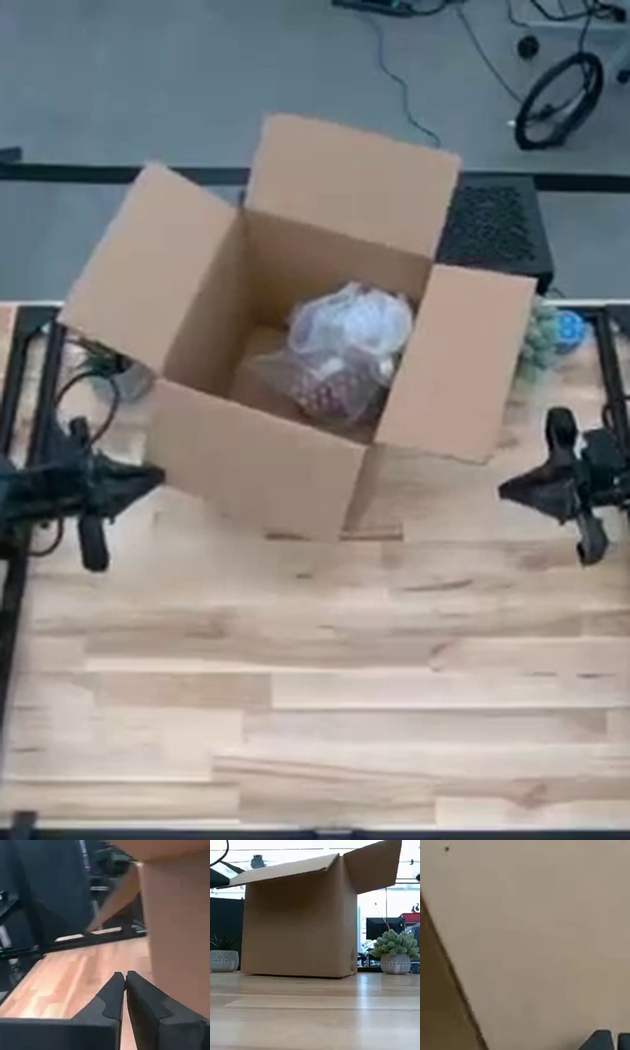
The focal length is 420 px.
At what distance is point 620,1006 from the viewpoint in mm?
125

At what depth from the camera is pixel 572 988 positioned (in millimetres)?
117

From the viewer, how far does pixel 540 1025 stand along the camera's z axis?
0.345 feet

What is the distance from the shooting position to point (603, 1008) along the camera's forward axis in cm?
12.1

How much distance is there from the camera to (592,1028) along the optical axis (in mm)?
115
